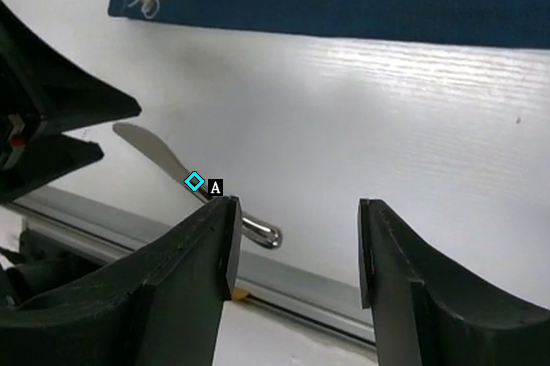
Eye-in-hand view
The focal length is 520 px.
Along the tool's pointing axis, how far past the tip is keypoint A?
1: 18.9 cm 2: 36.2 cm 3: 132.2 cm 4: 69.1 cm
1
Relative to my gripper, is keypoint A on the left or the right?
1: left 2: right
1
